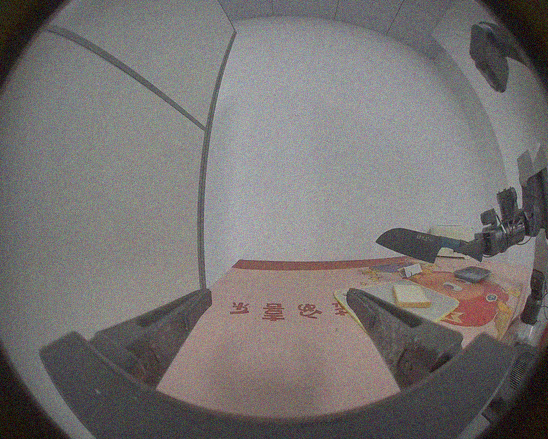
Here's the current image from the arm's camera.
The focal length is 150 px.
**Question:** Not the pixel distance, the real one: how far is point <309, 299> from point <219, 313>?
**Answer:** 7.5 inches or so.

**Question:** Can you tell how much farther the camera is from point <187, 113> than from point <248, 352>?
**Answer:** 4.0 inches farther.

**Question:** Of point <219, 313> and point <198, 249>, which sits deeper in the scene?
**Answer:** Probably point <198, 249>.

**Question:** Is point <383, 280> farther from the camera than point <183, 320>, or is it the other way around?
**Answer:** My answer is point <383, 280>.

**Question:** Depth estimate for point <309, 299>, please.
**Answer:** It's roughly 11.9 inches from the lens.

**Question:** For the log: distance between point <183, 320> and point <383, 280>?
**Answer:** It's about 19.6 inches.

